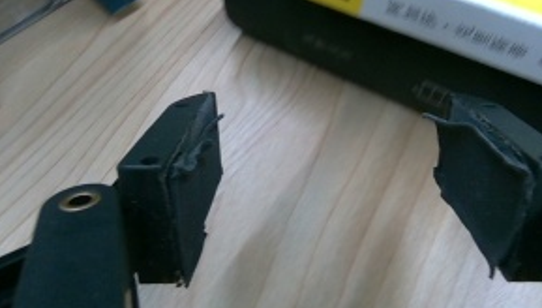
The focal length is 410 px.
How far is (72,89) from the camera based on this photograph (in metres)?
0.155

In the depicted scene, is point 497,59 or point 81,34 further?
point 81,34

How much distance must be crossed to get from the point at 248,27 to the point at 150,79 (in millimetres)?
41

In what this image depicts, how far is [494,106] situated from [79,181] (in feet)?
0.405

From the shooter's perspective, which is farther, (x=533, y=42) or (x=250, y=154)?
(x=250, y=154)

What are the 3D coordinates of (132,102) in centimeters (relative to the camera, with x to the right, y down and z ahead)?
(-5.0, -1.9, 15.0)

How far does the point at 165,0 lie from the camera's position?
0.176 m

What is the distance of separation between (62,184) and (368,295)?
101 mm

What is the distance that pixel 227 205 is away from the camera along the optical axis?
12.8cm

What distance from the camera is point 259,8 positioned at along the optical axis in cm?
13.8

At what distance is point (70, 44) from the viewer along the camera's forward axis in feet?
0.547

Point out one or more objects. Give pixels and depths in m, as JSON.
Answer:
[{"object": "black book", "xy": [357, 47], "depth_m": 0.126}]

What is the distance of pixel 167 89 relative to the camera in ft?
0.500

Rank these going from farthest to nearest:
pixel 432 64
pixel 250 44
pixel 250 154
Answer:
pixel 250 44 > pixel 250 154 > pixel 432 64

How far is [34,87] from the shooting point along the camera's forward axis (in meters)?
0.157

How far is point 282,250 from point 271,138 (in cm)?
3.8

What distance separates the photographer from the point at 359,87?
0.480ft

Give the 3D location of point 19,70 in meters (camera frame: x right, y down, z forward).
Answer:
(-0.096, -0.032, 0.161)
